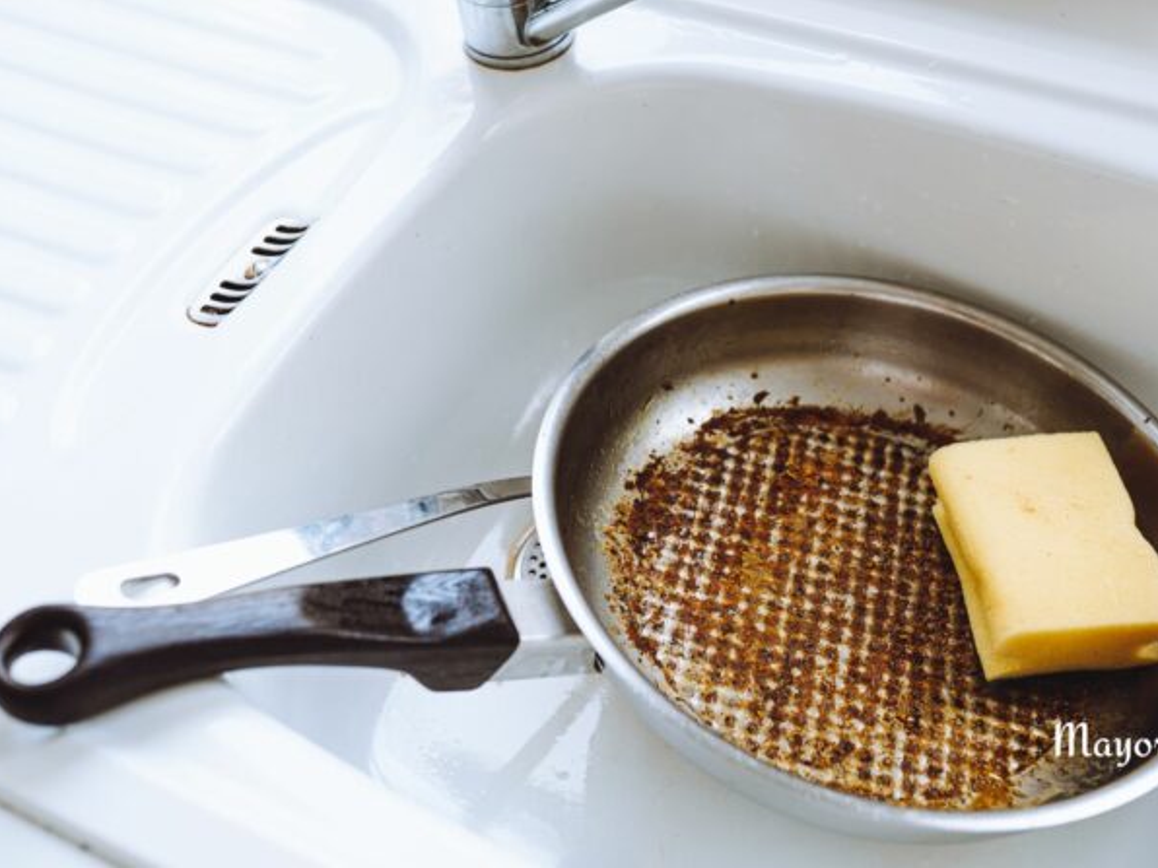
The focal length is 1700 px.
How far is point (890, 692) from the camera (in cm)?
58.2
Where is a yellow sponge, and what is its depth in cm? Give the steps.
Position in the image: (1050, 556)
Edges: (970, 441), (1129, 667)
Size in the image = sqrt((1129 - 970)^2 + (667 - 441)^2) = 276 px
True size ≈ 9.3 cm
Distance from the camera = focal length * true size / size in the image = 1700 * 9.3 / 276 = 57.3 cm
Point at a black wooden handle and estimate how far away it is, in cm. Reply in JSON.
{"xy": [259, 635], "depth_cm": 46.9}
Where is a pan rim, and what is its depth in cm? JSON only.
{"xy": [813, 793], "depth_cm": 51.9}
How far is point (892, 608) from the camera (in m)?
0.604
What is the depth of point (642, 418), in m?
0.664
